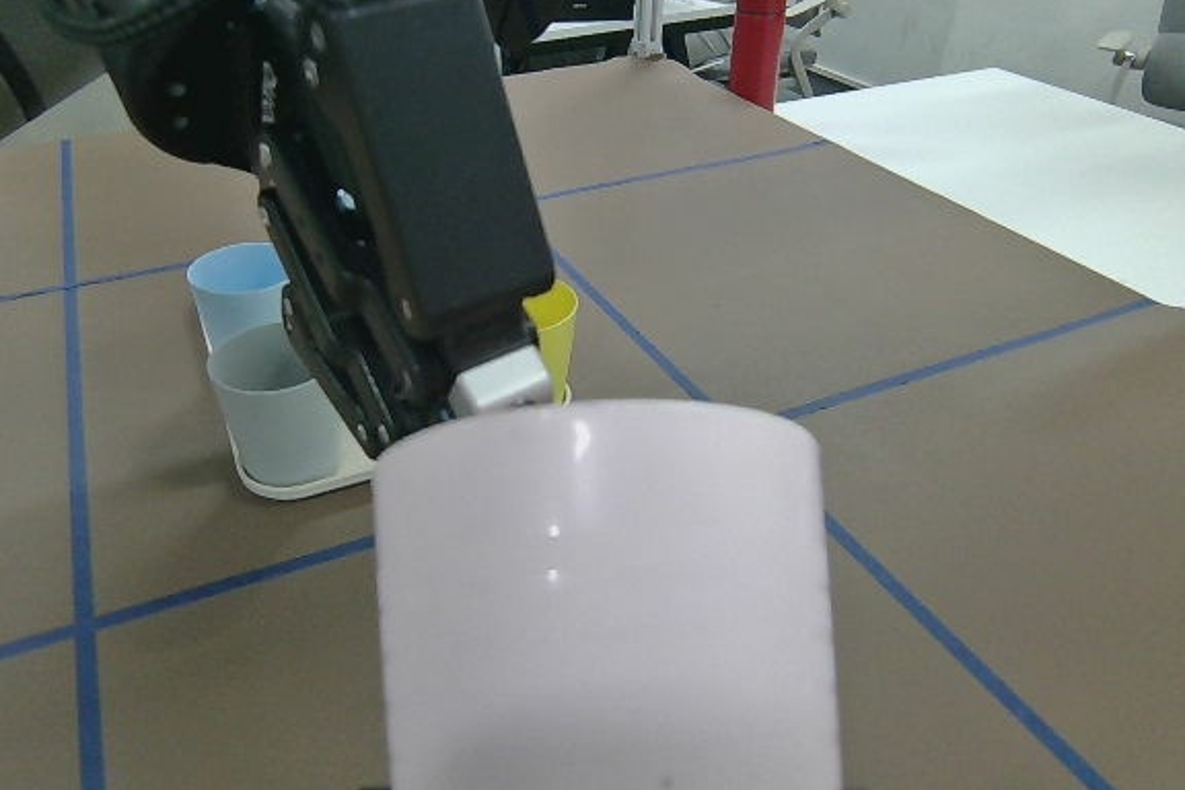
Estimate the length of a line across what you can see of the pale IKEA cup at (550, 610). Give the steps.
Actual span ~ 7.2 cm
Edges: (381, 618), (827, 598)
Span in the image = sqrt((827 - 381)**2 + (618 - 598)**2) = 446 px
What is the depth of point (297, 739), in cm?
43.3
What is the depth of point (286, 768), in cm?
42.1
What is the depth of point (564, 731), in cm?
13.5
